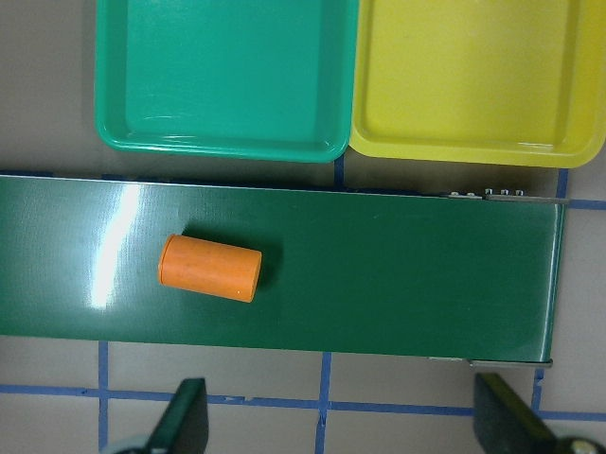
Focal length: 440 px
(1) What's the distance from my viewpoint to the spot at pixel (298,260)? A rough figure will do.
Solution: 41 centimetres.
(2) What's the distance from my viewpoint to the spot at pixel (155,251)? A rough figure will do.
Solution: 41 centimetres.
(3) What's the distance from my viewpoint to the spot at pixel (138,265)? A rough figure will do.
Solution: 41 centimetres.
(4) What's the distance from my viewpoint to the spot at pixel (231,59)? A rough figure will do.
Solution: 45 centimetres.
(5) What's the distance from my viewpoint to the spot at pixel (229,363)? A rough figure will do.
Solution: 49 centimetres.
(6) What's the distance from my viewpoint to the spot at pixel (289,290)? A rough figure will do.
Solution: 41 centimetres.
